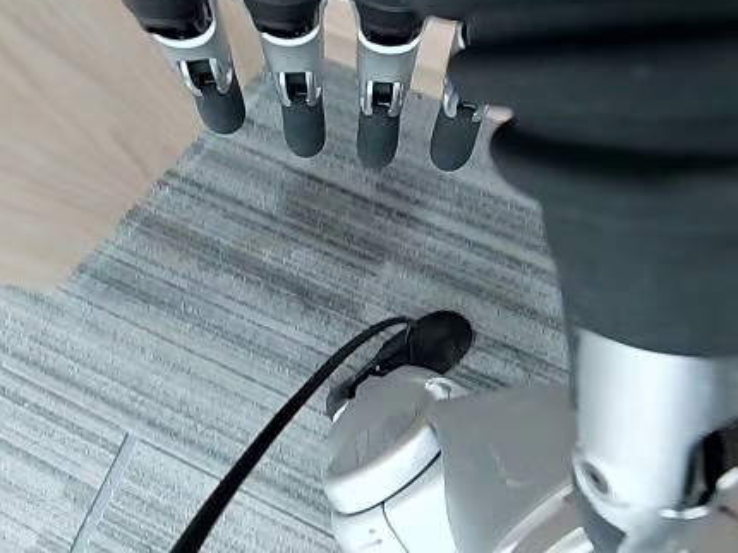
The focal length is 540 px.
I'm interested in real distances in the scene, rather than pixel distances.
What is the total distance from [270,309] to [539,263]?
317mm

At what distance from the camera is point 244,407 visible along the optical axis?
0.62m

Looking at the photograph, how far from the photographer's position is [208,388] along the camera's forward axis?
0.62 m

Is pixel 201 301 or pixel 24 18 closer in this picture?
pixel 24 18

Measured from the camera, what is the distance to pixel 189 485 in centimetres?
60.7

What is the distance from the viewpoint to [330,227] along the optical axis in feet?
2.12

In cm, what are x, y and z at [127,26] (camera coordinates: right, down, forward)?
(-19.7, -20.4, 43.2)

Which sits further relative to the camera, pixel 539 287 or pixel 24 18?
pixel 539 287

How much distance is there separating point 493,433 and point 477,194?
428mm

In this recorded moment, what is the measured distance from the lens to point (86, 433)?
0.62 metres

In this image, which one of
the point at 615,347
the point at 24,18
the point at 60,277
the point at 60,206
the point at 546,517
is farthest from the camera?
the point at 60,277

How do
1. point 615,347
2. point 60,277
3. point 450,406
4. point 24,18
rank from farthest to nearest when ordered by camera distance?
point 60,277 > point 24,18 > point 450,406 > point 615,347

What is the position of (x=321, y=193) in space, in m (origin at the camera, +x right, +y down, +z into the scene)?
(-0.058, -0.102, 0.652)

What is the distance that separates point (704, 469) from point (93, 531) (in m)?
0.70

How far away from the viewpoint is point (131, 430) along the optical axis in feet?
2.03

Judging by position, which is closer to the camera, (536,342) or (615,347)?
(615,347)

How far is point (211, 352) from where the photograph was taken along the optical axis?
62.8 centimetres

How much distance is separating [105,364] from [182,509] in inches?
7.59

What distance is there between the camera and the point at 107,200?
0.57 meters

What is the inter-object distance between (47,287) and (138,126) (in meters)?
0.22

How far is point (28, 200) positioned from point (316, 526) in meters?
0.45

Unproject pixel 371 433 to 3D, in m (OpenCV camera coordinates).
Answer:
(0.001, 0.092, 0.316)

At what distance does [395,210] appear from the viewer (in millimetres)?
644
